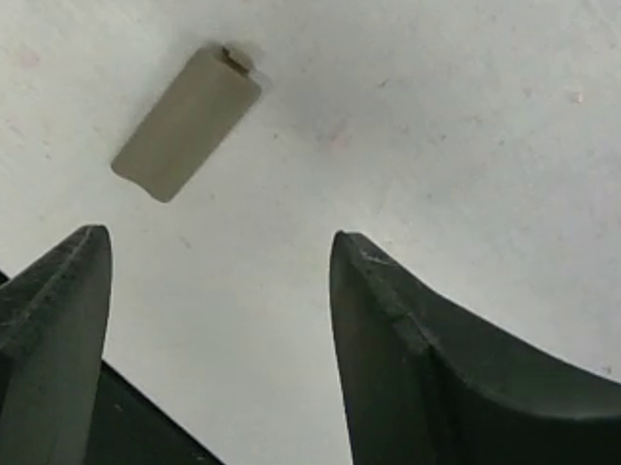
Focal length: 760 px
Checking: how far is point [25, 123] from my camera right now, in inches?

9.4 inches.

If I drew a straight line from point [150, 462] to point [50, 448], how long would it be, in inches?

9.3 inches.

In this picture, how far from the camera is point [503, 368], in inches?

3.2 inches.

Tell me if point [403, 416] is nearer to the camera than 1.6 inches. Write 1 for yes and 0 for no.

0

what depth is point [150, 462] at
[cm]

32.4 centimetres.

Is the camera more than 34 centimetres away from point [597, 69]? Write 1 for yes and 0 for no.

0

